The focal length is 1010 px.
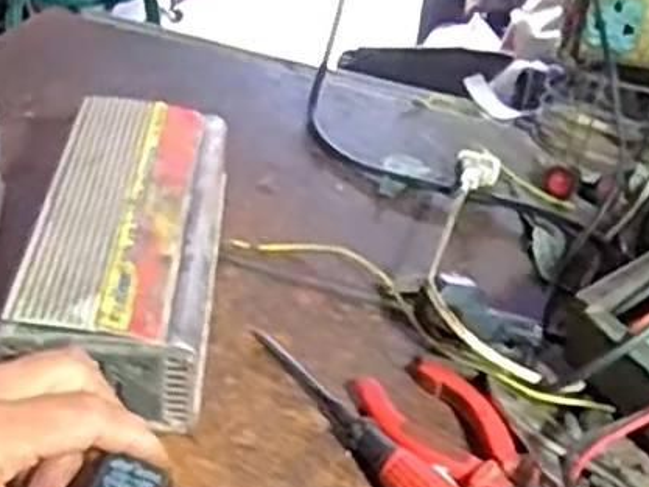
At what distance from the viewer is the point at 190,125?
58.7 cm

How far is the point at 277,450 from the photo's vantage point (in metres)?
0.46

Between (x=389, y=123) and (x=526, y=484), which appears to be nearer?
(x=526, y=484)

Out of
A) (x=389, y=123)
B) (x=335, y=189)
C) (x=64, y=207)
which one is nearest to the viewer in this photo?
(x=64, y=207)

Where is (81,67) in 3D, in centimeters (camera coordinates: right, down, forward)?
(-18.2, -13.2, 75.2)

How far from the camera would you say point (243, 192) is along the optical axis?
0.64 m

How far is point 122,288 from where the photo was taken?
17.80 inches

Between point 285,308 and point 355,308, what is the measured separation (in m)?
0.04

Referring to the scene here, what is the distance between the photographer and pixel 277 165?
667 millimetres

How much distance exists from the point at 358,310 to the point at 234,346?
0.07 m

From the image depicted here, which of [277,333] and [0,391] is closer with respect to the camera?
[0,391]

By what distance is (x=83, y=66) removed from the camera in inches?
29.70

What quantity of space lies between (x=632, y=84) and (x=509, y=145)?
0.09 m

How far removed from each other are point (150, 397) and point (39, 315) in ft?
0.20

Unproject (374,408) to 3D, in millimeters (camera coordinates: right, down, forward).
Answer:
(23, 76, 471)

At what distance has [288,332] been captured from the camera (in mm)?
534

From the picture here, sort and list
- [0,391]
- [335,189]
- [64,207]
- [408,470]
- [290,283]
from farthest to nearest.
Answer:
[335,189] > [290,283] > [64,207] > [408,470] > [0,391]

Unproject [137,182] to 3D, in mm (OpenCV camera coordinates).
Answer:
(-97, -32, 522)

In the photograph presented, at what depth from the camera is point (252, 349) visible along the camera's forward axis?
0.52 metres

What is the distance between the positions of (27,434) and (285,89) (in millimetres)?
438

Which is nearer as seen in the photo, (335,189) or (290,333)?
(290,333)

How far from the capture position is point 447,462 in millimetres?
444

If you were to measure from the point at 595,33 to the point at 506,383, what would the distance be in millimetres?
244
